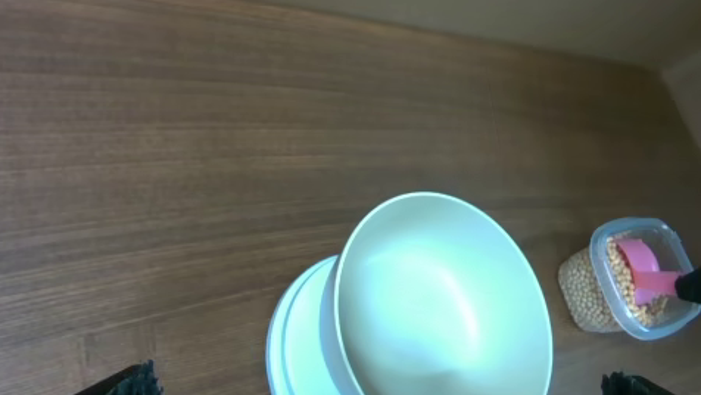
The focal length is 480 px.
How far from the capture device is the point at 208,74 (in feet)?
1.346

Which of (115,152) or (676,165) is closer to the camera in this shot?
(115,152)

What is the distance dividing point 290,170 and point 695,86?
81.6 cm

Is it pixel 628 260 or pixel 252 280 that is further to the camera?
pixel 628 260

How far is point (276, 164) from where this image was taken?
0.402 m

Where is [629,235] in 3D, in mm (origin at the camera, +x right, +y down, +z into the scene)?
(302, 40, 488)

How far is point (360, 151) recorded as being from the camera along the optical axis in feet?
1.472

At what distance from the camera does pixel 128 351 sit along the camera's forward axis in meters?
0.298

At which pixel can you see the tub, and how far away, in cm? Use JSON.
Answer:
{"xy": [622, 294], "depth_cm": 42.2}

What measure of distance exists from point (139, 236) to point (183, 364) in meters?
0.090

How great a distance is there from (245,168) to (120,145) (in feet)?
0.288

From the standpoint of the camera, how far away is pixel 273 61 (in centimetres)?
44.8

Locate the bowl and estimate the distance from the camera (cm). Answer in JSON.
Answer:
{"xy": [435, 326], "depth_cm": 35.1}

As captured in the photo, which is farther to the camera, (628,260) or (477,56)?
(477,56)

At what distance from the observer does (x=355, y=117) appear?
464mm

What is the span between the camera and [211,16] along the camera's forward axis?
1.437 ft

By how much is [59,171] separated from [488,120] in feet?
1.397

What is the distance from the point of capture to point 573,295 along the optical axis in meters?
0.474

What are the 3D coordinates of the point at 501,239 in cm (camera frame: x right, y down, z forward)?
(11.0, 3.0, 33.8)
